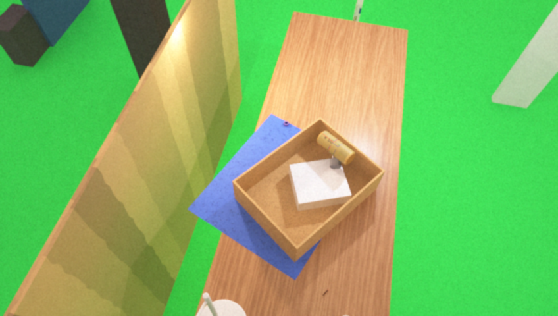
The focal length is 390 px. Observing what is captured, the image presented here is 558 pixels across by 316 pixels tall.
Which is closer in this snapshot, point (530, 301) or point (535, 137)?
point (530, 301)

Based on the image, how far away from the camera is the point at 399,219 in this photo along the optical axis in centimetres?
212.2

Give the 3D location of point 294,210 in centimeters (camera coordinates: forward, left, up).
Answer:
(132.7, -5.2, -17.9)

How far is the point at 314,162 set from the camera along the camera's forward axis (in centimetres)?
136.8

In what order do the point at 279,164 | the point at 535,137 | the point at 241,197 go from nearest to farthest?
1. the point at 241,197
2. the point at 279,164
3. the point at 535,137

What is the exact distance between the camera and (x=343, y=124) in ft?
5.06

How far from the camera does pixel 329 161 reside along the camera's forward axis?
1354 millimetres

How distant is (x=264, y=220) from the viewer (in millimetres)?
1218

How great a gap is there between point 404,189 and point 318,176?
3.492ft

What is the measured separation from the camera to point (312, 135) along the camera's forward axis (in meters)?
1.45

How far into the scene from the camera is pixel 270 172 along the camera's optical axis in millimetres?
1397

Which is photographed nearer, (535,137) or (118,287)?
(118,287)

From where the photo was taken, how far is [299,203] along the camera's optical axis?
127.9 cm

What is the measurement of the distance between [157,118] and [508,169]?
2.03 meters

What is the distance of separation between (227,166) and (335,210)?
41.5cm

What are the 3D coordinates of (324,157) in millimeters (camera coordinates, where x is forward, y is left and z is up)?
(1448, -169, 1)

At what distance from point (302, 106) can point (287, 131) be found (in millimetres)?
142
